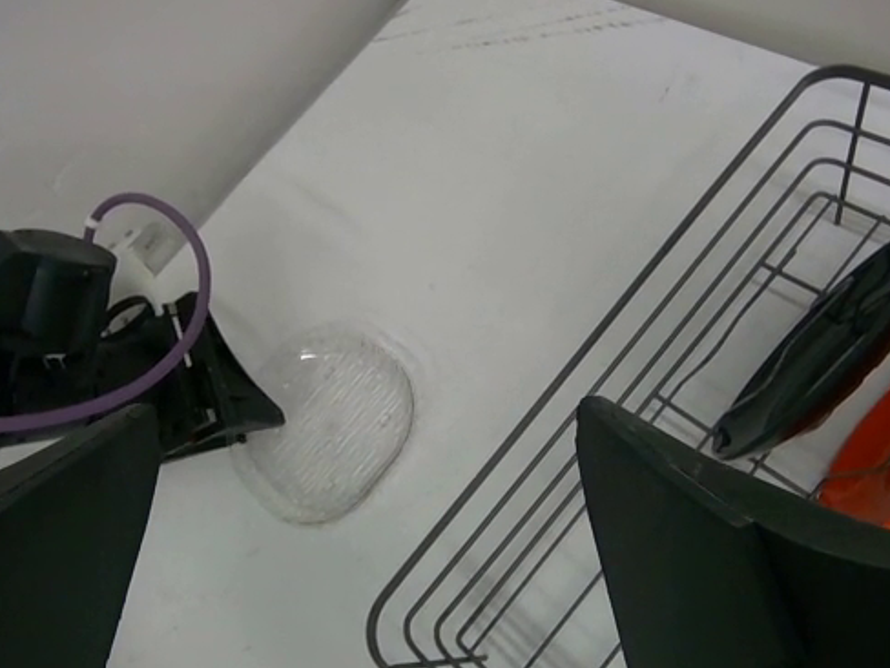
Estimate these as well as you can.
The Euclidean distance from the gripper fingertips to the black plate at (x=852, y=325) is twenty-seven centimetres.
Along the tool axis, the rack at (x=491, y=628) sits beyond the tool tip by six centimetres.
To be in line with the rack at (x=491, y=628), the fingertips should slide seven centimetres to the right.
